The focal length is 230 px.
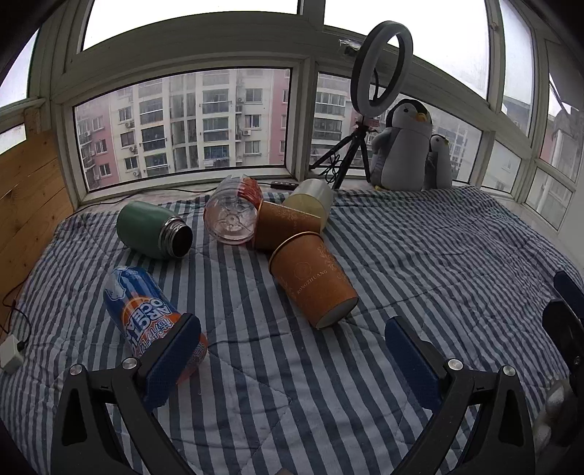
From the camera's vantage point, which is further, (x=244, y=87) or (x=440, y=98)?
(x=440, y=98)

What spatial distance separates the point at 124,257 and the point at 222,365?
0.243 metres

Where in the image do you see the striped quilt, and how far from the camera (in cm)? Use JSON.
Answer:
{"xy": [438, 263], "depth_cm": 33.2}

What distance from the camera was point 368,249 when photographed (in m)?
0.346

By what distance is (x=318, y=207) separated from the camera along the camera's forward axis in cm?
32.6

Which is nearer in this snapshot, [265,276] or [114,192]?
[265,276]

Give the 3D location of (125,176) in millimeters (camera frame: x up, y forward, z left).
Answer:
(210, 493, 486)

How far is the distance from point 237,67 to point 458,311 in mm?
669

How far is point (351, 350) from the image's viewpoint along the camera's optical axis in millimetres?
206

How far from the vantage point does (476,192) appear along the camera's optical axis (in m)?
0.576

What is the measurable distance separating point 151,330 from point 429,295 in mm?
328

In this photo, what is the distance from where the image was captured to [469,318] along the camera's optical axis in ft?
0.782

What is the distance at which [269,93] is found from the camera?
1.558ft

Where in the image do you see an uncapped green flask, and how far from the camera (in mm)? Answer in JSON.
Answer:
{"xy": [153, 230], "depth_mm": 260}

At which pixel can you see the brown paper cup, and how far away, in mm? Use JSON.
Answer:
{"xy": [314, 280], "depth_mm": 211}

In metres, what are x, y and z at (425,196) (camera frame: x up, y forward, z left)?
(0.152, 0.551, -0.379)

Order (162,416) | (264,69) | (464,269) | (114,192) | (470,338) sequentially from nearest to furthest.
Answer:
(162,416) < (470,338) < (464,269) < (264,69) < (114,192)

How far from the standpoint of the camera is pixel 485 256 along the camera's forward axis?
35.8 cm

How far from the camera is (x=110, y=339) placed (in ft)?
0.575

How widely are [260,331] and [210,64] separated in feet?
1.861
